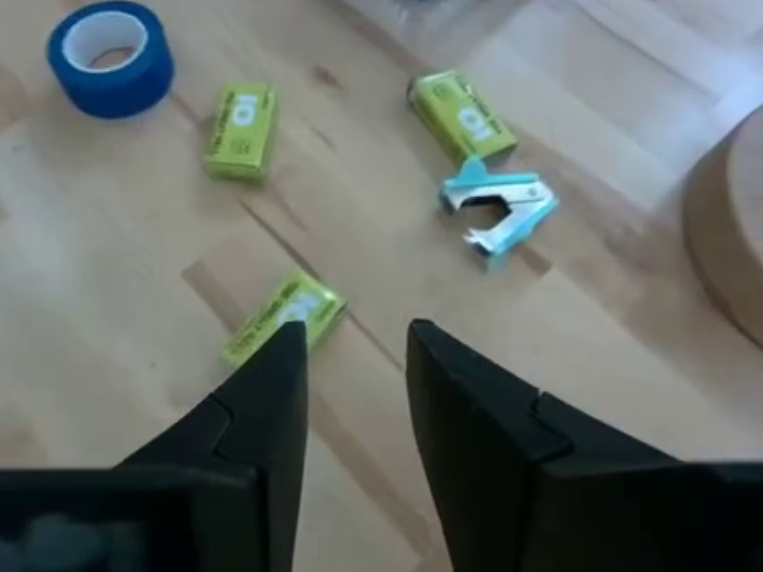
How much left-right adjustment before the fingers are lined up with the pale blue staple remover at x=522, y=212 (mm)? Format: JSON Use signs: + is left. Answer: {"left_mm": -82}
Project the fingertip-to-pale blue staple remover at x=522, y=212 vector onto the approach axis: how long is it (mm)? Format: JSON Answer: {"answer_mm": 151}
